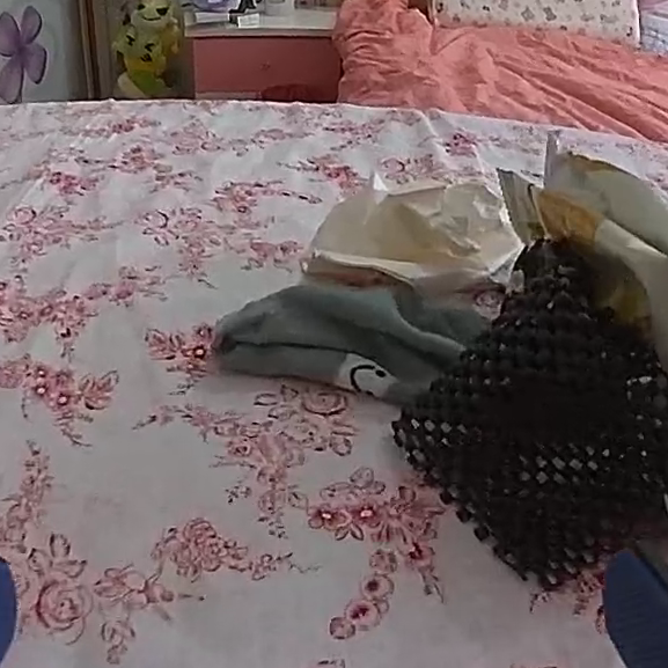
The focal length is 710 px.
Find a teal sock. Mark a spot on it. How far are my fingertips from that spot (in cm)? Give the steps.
Where the fingertips would meet: at (310, 548), depth ≈ 13.1 cm
Teal sock: at (342, 337), depth ≈ 26.0 cm
Ahead = object depth − fingertip depth = 26.0 − 13.1 = 12.9 cm
Right of the fingertips ≈ 1.1 cm
Down from the fingertips ≈ -4.4 cm
Total distance = √(ahead² + right² + down²) = √(12.9² + 1.1² + (-4.4)²) = 13.7 cm
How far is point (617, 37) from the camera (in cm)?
183.2
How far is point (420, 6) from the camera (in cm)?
191.7
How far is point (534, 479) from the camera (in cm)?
20.3
